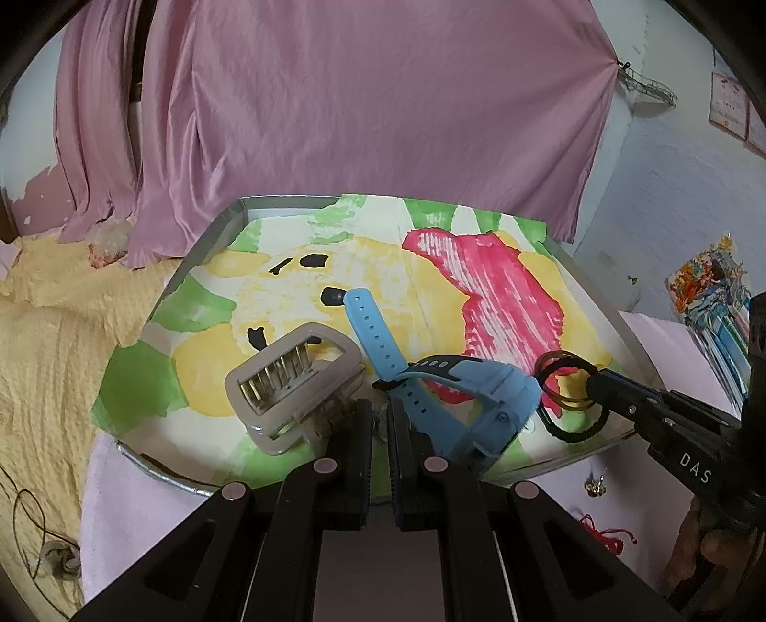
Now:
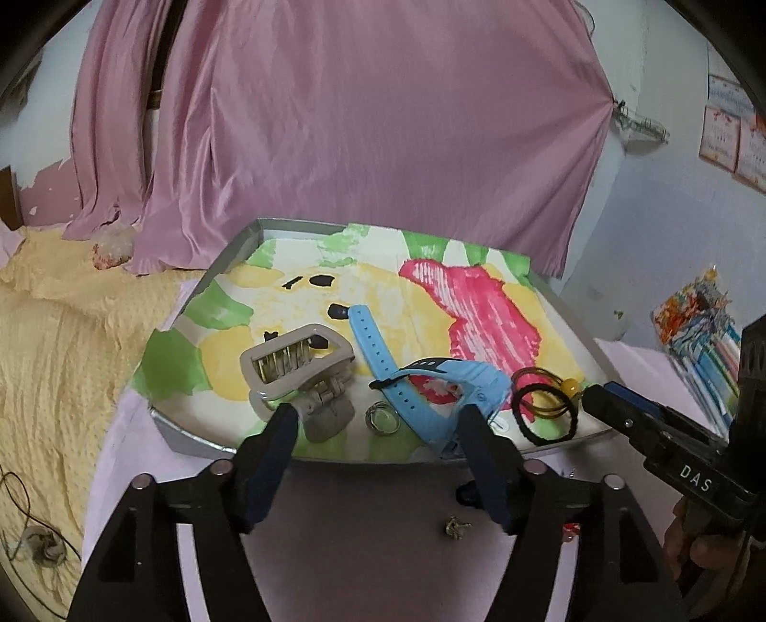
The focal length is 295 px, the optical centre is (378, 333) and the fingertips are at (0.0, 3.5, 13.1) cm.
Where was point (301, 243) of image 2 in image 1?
[290, 220]
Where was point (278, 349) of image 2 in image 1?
[270, 362]
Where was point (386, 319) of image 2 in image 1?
[388, 301]
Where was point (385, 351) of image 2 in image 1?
[390, 344]
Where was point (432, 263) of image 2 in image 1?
[439, 232]
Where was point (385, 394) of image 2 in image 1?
[391, 397]
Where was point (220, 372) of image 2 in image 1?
[198, 382]
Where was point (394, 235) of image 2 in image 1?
[395, 204]
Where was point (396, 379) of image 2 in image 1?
[404, 380]
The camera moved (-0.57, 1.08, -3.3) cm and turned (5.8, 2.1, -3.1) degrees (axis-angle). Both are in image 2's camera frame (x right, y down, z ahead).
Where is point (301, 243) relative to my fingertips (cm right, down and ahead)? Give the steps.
In image 1: (290, 220)
Lens distortion: too large to triangulate
Depth ~ 29.4 cm
Right of the camera ~ -8.2 cm
Down from the camera ~ -9.6 cm
From the fingertips = (right, down, depth) - fingertips = (-8.2, -9.6, 29.4) - (0.0, 3.5, 13.1) = (-8.2, -13.1, 16.3) cm
If I closed now, would that point be between the fingertips? no
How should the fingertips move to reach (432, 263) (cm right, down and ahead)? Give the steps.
In image 1: (439, 232)
Lens distortion: small
Without the rotation = (439, 232) rotated by (-5.8, -2.1, 3.1) degrees = (431, 268)
Shift in y = 268 - 263 = 5 px, too small to triangulate
Depth ~ 31.6 cm
Right of the camera ~ 5.9 cm
Down from the camera ~ -7.8 cm
From the fingertips = (right, down, depth) - fingertips = (5.9, -7.8, 31.6) - (0.0, 3.5, 13.1) = (5.9, -11.3, 18.5) cm
If I closed now, would that point be between the fingertips? no
